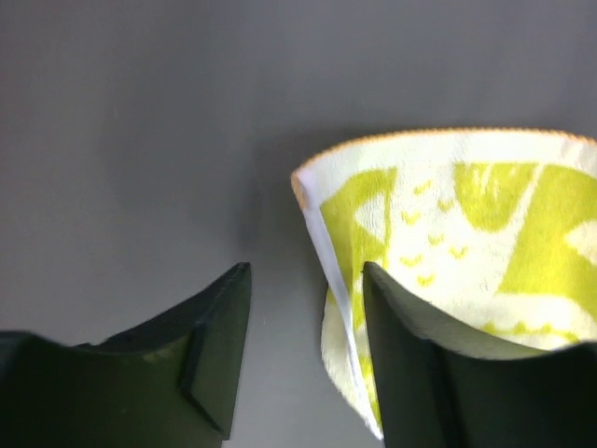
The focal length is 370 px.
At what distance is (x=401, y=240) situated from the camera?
17.4cm

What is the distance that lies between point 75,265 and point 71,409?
118 mm

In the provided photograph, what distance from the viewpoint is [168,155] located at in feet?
0.46

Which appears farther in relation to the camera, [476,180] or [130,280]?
[476,180]

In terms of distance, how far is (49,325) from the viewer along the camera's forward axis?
0.479ft

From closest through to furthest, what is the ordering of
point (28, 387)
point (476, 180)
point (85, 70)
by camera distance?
point (28, 387) < point (85, 70) < point (476, 180)

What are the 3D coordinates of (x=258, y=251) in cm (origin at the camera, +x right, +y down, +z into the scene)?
(-2.0, 1.2, 16.1)

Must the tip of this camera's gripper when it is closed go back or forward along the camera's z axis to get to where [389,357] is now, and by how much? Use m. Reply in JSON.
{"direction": "back", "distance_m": 0.053}

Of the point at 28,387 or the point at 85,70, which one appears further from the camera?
the point at 85,70

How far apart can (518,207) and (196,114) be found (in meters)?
0.16

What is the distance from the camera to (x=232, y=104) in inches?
5.50

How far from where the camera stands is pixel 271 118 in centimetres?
14.5

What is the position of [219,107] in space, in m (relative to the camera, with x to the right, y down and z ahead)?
(-0.032, -0.045, 0.139)

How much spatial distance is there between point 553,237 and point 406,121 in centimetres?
11.5

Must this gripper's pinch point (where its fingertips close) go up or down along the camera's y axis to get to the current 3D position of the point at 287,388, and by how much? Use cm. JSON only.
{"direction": "down", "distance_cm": 6.6}

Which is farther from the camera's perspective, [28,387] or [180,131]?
[180,131]

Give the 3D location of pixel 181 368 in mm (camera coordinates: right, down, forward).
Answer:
(-23, 27, 68)

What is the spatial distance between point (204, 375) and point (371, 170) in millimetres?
109

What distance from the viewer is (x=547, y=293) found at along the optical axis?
211 mm

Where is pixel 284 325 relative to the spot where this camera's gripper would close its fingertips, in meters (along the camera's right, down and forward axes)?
(-0.010, 0.029, 0.026)

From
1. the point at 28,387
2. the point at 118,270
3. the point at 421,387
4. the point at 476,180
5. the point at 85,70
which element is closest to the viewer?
the point at 28,387

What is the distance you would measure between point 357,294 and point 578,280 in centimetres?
14.7

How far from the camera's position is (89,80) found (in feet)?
0.41

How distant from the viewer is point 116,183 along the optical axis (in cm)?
13.7

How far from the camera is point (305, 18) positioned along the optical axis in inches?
5.42

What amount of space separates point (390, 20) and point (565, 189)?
0.13 meters

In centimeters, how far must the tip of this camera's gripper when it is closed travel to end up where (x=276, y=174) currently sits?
4.2
